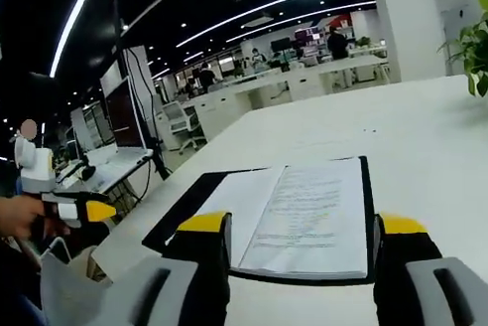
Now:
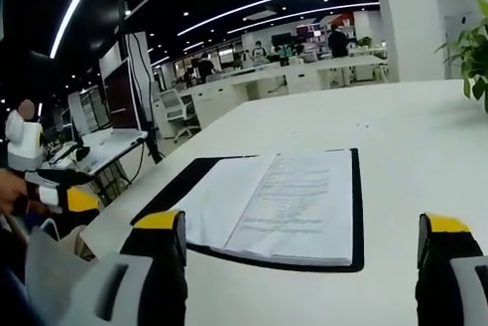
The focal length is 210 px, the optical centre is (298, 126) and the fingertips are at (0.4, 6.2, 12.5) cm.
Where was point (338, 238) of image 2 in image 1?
[352, 250]
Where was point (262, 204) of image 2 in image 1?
[274, 219]
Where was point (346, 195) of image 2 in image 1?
[358, 206]
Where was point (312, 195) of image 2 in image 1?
[324, 208]
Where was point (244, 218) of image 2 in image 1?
[257, 234]
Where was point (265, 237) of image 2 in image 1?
[279, 253]
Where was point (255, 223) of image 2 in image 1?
[268, 239]
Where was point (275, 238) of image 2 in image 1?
[289, 254]
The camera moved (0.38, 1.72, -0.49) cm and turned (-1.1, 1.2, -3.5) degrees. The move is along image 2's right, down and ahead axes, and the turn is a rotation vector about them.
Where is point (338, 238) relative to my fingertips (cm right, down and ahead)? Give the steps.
In image 1: (352, 250)
Lens distortion: too large to triangulate
Depth by eye ~ 24.9 cm
Right of the camera ~ 5.3 cm
Down from the camera ~ 14.9 cm
From the fingertips = (right, down, depth) - fingertips = (5.3, 14.9, 24.9) - (0.4, 6.2, 12.5) = (4.9, 8.7, 12.4) cm
If I closed now, would that point be between the fingertips? no
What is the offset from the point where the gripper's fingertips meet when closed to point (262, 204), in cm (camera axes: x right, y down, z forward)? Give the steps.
In image 1: (274, 219)
Lens distortion: small
Without the rotation = (274, 219) rotated by (1.1, -1.2, 3.5) degrees = (264, 213)
Parallax in y = 213 - 204 = 9 px, too small to triangulate
Depth by eye ~ 34.7 cm
Right of the camera ~ -6.3 cm
Down from the camera ~ 13.6 cm
From the fingertips = (right, down, depth) - fingertips = (-6.3, 13.6, 34.7) - (0.4, 6.2, 12.5) = (-6.7, 7.4, 22.2) cm
If I closed now, would that point be between the fingertips? no
